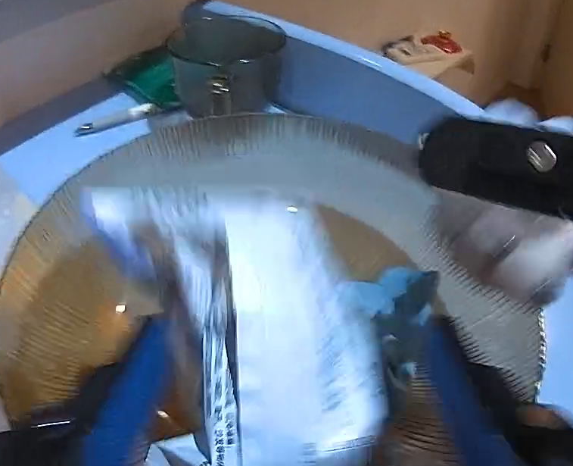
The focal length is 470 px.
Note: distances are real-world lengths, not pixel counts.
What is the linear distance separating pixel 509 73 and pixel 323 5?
1801 mm

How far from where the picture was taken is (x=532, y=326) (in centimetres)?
19.7

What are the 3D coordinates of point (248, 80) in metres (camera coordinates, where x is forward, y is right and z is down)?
(0.371, -0.032, -0.126)

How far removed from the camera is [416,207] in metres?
0.30

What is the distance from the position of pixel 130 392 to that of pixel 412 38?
1.10m

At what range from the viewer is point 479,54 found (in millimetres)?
1530

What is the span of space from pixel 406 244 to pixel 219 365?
0.642ft

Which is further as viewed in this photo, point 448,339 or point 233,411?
point 233,411

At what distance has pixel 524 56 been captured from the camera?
2.07m

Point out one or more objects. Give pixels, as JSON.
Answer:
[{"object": "wide ribbed glass bowl", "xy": [48, 272]}, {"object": "green glass mug", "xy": [222, 67]}, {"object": "blue cloth", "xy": [403, 302]}, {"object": "white printed packet", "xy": [291, 339]}]

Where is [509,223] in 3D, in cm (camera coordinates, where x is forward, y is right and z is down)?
(11.3, 5.9, -0.2)

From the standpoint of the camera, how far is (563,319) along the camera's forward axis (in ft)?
0.93

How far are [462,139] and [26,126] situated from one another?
0.44m

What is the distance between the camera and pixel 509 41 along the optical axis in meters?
1.79

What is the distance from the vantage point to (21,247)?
218 millimetres

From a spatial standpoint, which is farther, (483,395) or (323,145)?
(323,145)

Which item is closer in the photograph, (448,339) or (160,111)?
(448,339)

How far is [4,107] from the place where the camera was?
16.22 inches
